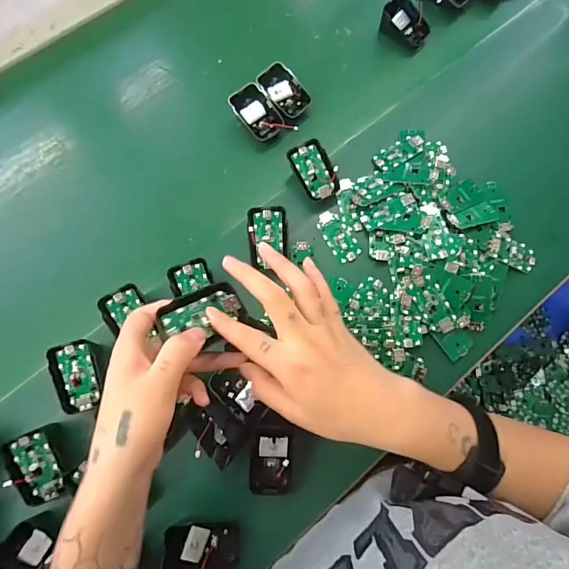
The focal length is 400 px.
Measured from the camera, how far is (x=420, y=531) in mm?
260

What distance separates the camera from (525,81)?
52.0 cm

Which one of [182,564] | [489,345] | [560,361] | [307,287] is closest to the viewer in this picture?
[307,287]

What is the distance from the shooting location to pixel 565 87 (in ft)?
1.657

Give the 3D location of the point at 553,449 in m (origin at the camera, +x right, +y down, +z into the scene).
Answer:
(0.224, 0.135, 0.329)

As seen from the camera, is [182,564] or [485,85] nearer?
[182,564]

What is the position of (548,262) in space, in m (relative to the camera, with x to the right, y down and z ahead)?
(0.314, -0.027, 0.454)

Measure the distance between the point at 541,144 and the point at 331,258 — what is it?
32.3 centimetres

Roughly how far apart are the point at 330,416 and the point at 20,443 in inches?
12.13

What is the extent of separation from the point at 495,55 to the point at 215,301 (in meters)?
0.532

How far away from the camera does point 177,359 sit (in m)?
0.286

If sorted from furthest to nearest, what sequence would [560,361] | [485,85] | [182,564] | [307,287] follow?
1. [560,361]
2. [485,85]
3. [182,564]
4. [307,287]

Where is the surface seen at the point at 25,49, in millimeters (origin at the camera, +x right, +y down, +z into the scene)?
(-368, -338, 572)

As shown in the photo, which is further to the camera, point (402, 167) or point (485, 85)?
point (485, 85)

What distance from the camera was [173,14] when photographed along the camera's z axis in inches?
22.68

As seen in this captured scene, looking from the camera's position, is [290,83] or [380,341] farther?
[290,83]

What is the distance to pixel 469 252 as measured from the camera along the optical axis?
0.437 metres

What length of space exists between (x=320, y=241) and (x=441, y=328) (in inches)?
6.55

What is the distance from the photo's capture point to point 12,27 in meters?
0.591

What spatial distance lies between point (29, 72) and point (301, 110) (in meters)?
0.385

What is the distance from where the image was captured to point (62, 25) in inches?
23.44

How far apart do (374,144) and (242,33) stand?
26.3 cm

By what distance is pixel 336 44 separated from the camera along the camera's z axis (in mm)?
542
